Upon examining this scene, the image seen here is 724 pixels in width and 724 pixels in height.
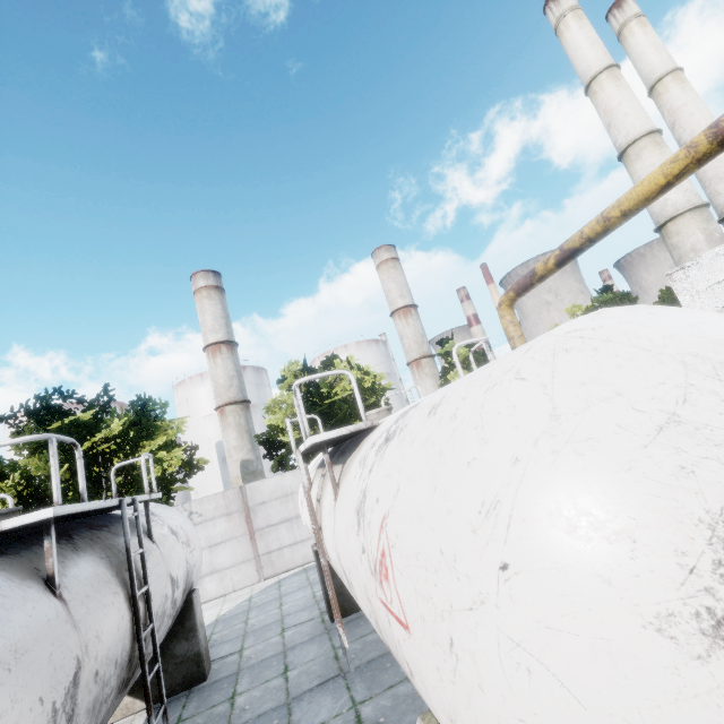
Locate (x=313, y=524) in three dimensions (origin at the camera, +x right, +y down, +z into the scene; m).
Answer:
(-0.78, 2.64, 5.89)

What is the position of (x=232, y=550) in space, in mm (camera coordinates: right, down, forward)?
(-5138, 7471, 14359)

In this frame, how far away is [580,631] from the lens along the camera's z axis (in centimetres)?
126

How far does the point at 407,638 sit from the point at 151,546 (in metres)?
6.16

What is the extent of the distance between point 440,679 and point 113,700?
5007mm

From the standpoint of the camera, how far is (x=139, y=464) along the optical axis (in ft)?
50.5

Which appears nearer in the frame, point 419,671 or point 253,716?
point 419,671

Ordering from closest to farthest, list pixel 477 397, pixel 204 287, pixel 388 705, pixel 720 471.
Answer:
pixel 720 471, pixel 477 397, pixel 388 705, pixel 204 287

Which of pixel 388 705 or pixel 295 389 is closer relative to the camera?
pixel 295 389

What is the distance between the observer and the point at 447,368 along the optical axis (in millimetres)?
21672

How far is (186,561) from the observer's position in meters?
7.99

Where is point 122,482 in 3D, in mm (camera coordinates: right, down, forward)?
(-9837, 4953, 14883)

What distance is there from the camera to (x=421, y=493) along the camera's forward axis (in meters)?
2.17

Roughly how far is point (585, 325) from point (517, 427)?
2.69 feet

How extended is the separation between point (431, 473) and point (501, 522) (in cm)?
64

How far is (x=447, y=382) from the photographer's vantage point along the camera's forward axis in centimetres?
2195

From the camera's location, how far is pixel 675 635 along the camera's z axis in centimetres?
114

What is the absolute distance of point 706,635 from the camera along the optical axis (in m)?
1.11

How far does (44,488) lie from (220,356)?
1949 inches

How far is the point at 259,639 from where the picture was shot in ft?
29.7

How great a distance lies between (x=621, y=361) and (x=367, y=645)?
809cm

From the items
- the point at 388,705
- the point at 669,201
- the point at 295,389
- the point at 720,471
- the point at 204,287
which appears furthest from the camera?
the point at 204,287

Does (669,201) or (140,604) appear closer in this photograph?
(140,604)
